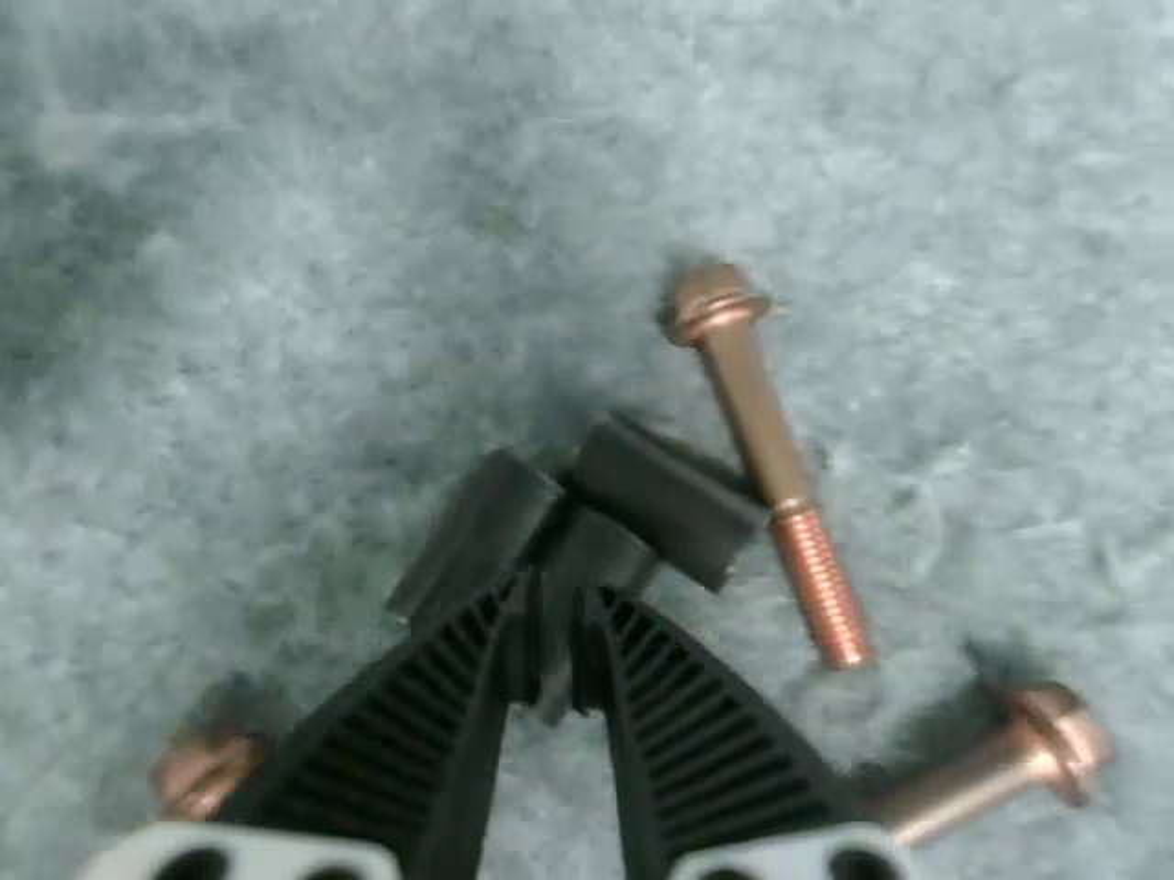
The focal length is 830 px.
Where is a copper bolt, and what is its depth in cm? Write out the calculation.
Position in the image: (716, 307)
Endpoints: (705, 268), (825, 662)
Size in pixels = sqrt((825 - 705)^2 + (662 - 268)^2) = 412 px
Physical size: about 7.3 cm
Distance = focal length * physical size / size in pixels = 830 * 7.3 / 412 = 14.7 cm
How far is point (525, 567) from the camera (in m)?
0.141
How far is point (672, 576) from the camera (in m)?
0.149
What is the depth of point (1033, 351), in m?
0.159
